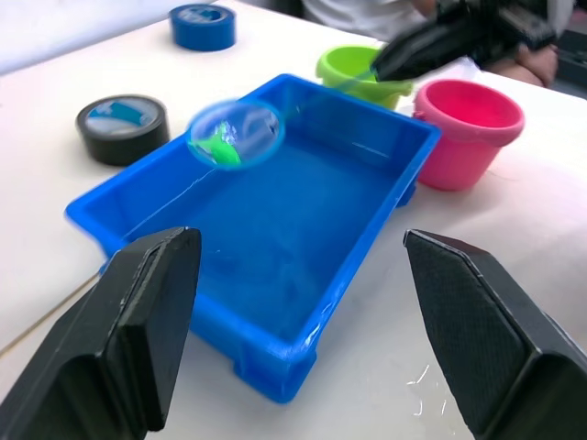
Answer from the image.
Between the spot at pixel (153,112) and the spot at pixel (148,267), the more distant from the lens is the spot at pixel (153,112).
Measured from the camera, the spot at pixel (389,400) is 21.5 centimetres away.
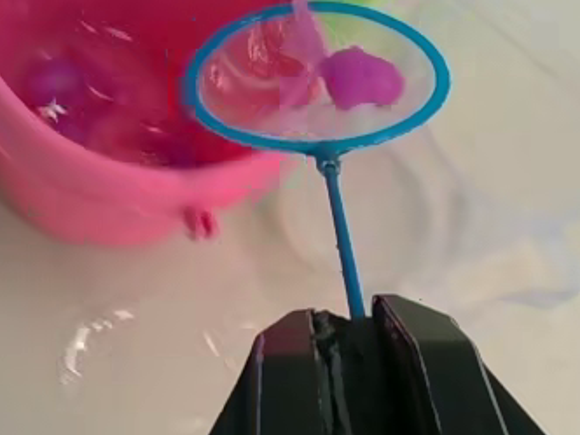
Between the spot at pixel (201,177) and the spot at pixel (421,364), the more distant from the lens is the spot at pixel (201,177).
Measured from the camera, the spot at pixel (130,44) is 26.8 centimetres away.
